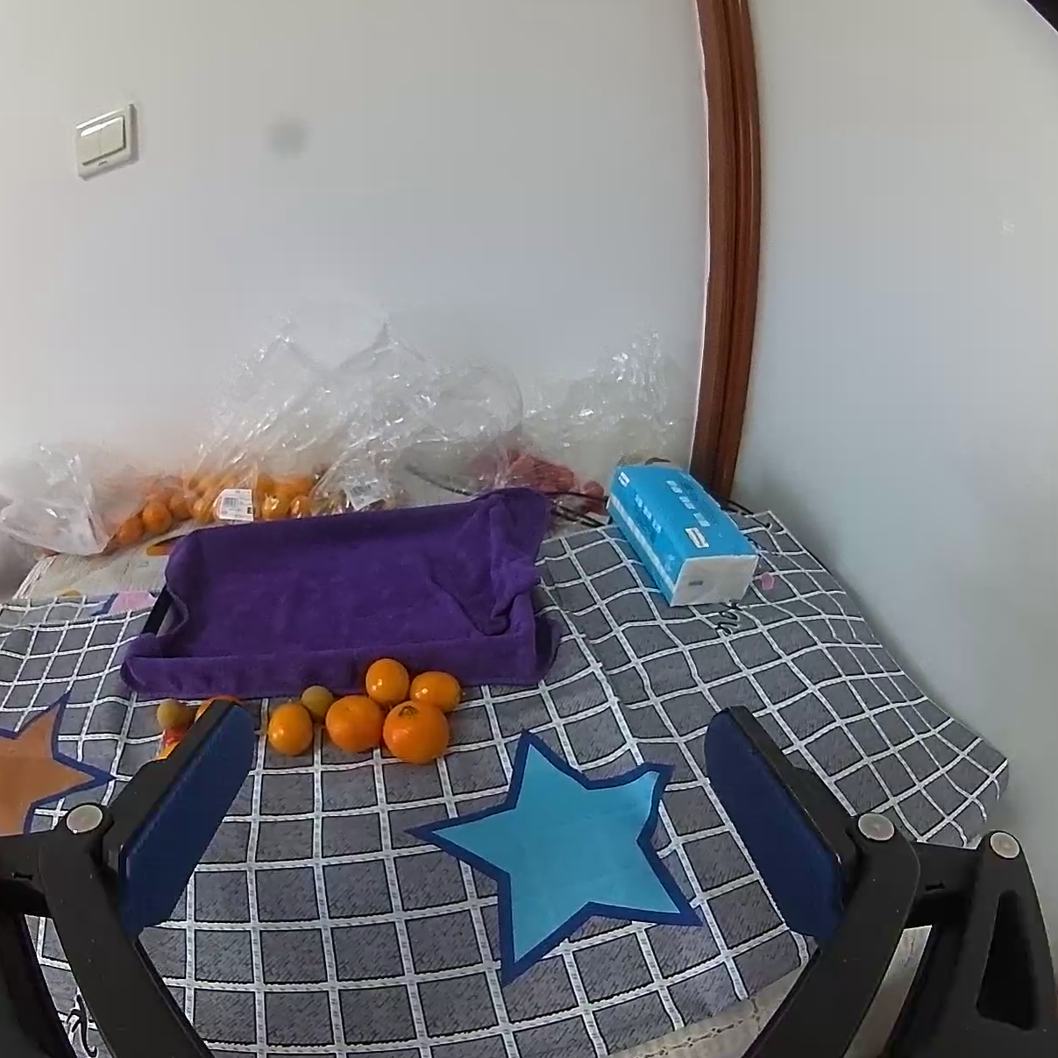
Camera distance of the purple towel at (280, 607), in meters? around 0.470 m
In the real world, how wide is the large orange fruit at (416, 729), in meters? around 0.044 m
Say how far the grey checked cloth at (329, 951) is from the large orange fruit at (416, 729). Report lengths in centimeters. around 15.2 cm
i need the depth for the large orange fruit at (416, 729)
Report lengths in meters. around 0.331 m
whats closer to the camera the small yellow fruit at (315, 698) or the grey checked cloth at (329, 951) the grey checked cloth
